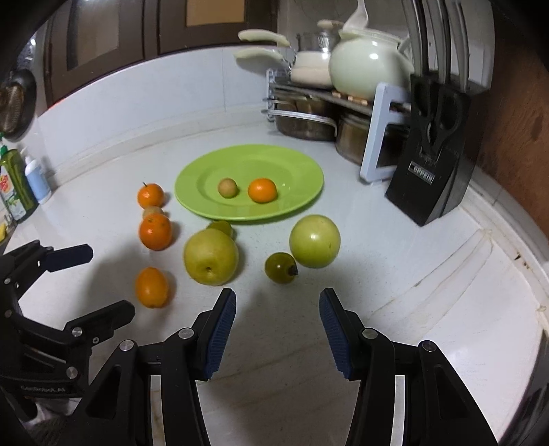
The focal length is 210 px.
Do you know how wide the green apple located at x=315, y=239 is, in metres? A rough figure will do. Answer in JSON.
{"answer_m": 0.05}
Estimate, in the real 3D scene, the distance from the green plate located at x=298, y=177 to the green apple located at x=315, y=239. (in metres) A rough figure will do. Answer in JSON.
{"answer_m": 0.16}
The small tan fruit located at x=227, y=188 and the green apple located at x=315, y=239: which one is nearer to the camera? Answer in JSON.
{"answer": "green apple"}
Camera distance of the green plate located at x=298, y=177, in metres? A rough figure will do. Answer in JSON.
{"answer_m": 0.31}
